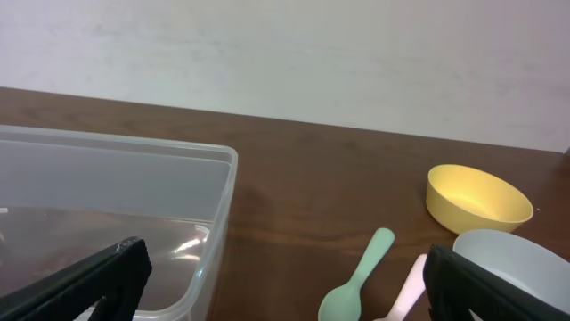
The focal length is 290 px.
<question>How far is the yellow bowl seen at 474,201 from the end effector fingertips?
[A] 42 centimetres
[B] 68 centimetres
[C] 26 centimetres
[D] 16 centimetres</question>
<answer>A</answer>
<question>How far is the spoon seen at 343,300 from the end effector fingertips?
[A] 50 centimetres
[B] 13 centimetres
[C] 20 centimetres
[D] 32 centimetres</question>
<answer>C</answer>
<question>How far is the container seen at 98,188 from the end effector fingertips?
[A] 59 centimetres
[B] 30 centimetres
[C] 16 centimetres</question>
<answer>B</answer>
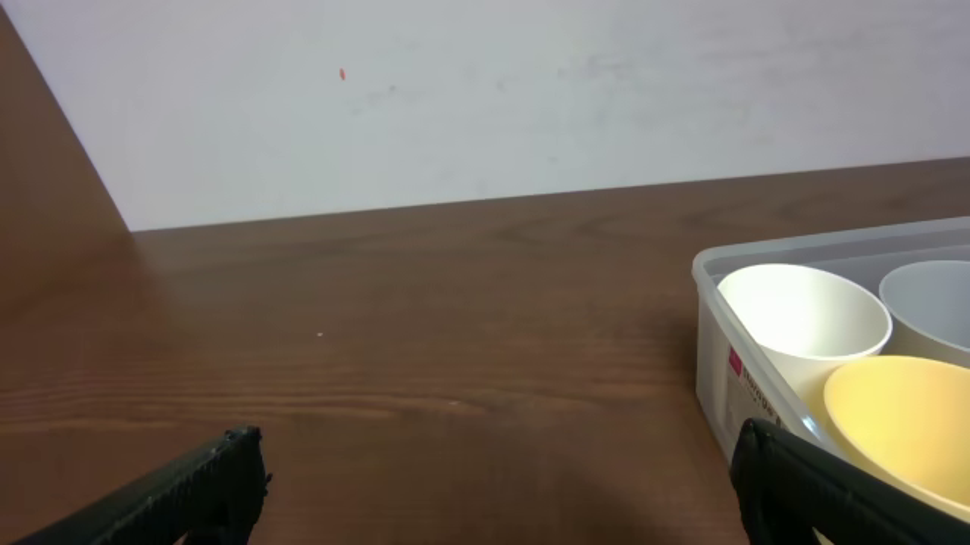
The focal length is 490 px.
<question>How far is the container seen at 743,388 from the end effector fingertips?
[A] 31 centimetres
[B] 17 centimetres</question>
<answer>B</answer>
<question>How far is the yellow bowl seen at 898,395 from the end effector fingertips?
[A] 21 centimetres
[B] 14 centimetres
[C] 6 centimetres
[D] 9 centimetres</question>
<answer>A</answer>
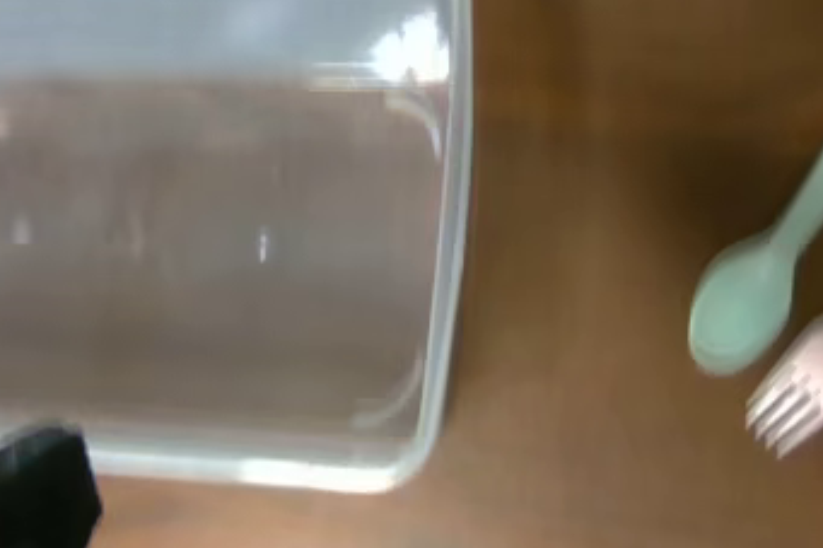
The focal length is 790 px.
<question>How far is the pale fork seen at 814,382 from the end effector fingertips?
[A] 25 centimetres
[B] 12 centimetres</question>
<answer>A</answer>
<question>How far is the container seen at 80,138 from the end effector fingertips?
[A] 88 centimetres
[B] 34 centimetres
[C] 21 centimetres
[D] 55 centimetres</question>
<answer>B</answer>
